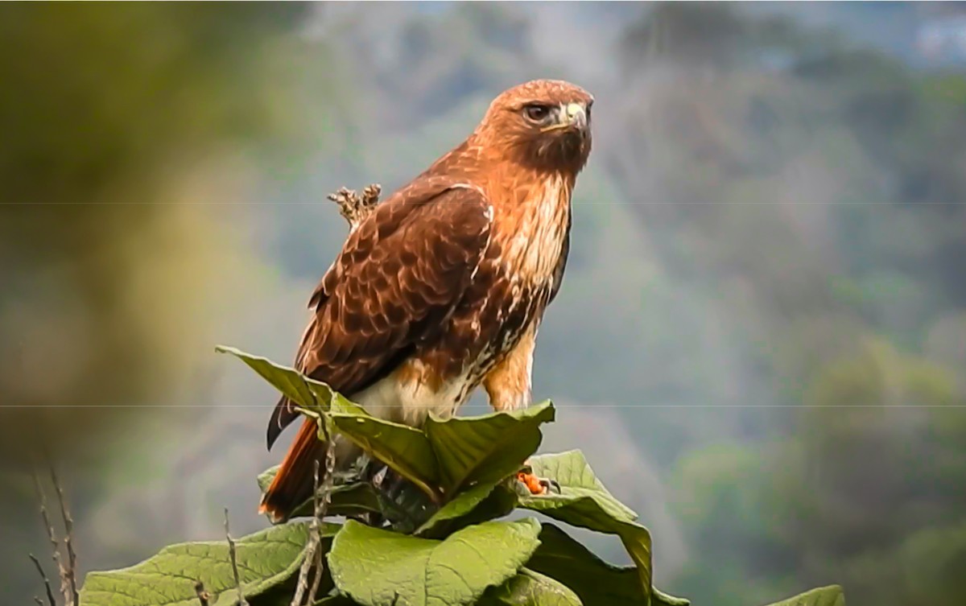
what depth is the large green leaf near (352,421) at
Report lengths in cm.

110

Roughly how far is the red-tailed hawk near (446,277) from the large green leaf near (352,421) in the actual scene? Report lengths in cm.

23

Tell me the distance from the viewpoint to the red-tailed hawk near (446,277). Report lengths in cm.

129

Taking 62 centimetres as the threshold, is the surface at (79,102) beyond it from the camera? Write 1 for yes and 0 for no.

1

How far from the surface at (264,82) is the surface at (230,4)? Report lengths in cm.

9

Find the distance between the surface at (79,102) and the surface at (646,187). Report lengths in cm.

61

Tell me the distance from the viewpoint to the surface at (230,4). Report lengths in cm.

150

